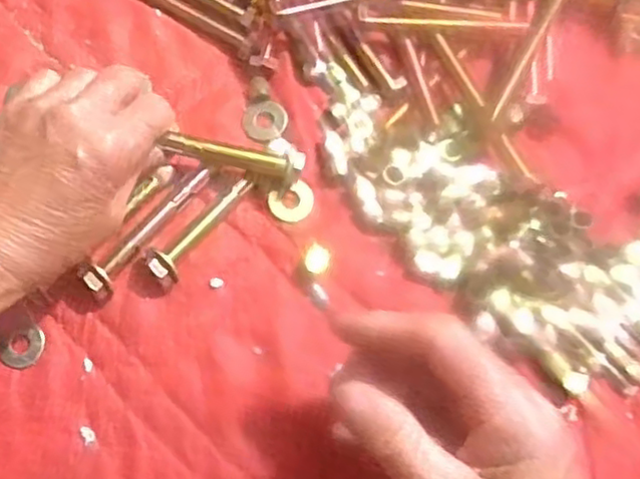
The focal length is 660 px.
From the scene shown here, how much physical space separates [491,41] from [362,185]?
12.6 cm

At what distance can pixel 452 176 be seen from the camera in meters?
0.386

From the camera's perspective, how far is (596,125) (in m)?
0.424

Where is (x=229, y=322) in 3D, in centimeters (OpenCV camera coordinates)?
(-4.9, 4.3, 34.3)

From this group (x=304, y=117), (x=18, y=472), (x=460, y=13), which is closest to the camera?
(x=18, y=472)

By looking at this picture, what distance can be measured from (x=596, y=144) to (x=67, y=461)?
332 mm

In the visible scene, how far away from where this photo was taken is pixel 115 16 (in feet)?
1.273

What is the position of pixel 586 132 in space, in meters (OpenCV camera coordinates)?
(0.139, -0.059, 0.422)

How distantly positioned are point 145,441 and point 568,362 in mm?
208

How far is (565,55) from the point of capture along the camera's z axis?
433 mm

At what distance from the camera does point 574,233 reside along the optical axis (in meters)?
0.384

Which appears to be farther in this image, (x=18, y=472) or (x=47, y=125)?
(x=18, y=472)

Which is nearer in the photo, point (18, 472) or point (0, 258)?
point (0, 258)

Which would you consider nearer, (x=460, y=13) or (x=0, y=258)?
(x=0, y=258)

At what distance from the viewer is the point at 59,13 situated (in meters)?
0.378

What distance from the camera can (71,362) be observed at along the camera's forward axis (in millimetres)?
319

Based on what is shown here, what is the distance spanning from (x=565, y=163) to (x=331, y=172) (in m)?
0.126

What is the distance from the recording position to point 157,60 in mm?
386

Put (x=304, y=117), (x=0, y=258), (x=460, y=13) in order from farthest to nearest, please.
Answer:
(x=460, y=13), (x=304, y=117), (x=0, y=258)

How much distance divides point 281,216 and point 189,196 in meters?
0.052

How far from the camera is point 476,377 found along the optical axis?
267mm

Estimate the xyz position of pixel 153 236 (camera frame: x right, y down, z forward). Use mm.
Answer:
(-89, -1, 344)

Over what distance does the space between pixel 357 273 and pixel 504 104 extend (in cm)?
11.9
